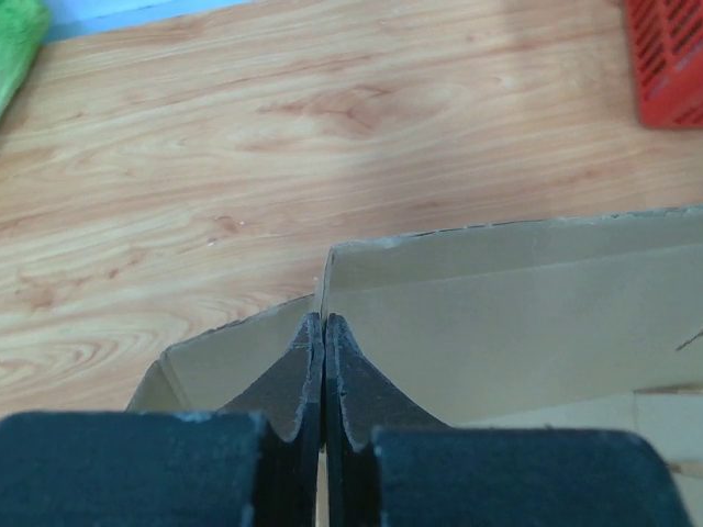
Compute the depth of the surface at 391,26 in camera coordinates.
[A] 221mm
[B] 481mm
B
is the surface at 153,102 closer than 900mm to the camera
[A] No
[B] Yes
B
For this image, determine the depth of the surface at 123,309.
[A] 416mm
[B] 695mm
A
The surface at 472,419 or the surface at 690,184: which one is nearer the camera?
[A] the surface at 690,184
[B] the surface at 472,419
B
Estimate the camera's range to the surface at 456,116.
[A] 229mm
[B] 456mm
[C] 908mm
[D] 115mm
B
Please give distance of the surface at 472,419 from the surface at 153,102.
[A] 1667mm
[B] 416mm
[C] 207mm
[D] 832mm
B
